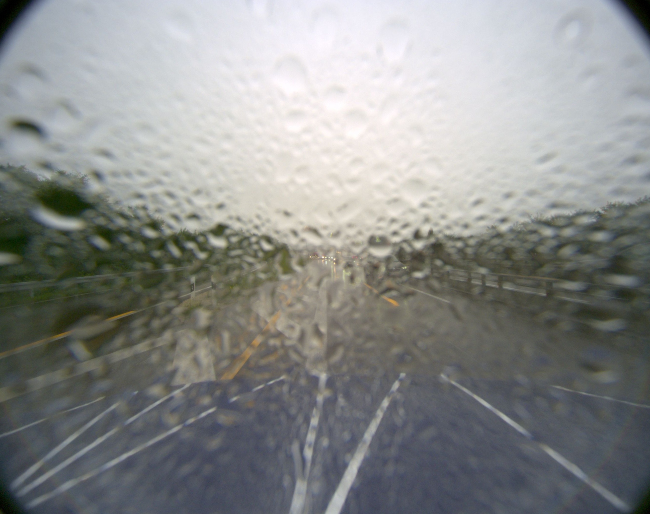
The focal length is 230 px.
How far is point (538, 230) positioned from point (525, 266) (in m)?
38.3

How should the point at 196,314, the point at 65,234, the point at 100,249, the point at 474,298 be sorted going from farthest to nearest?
the point at 100,249, the point at 65,234, the point at 474,298, the point at 196,314

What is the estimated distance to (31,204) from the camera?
506 inches

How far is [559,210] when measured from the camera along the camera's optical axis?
1538 inches

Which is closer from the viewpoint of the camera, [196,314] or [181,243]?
[196,314]

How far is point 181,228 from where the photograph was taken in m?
32.3

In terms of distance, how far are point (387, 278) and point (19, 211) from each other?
65.9 ft

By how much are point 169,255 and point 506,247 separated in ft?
197

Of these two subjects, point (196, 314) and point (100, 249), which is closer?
point (196, 314)

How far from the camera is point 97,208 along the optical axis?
15.6 metres

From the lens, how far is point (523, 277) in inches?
573

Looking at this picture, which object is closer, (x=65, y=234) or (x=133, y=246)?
(x=65, y=234)

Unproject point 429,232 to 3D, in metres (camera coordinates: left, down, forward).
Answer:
(-25.63, -6.74, 56.40)

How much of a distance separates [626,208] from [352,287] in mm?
41516

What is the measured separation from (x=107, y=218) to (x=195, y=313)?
18.3 m

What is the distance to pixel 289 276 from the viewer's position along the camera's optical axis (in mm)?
19590

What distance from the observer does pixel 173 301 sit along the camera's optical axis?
9459mm

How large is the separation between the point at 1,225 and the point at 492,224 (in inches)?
2760

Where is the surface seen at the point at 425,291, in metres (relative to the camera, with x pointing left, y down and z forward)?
(-4.41, 1.39, 10.11)

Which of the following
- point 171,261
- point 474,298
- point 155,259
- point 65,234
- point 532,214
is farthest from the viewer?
point 532,214

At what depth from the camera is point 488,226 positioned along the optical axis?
53890 mm

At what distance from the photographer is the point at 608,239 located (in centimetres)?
3098

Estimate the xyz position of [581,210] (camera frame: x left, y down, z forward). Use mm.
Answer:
(-39882, -7599, 35649)
